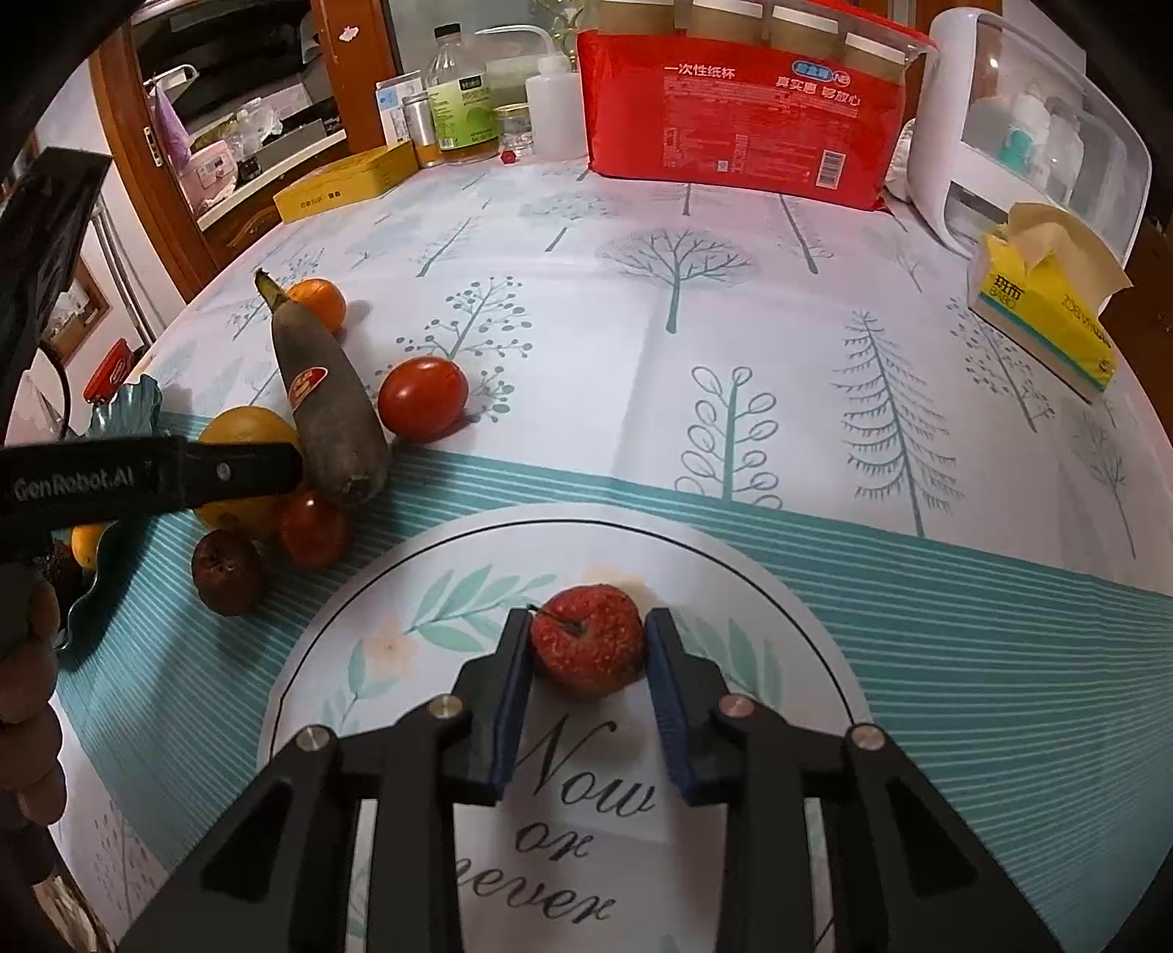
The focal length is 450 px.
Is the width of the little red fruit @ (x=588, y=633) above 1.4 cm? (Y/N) Y
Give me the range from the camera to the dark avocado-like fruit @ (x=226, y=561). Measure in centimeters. Estimated at 12.1 cm.
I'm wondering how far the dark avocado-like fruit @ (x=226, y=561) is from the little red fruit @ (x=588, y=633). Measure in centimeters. Straight line: 13.1 cm.
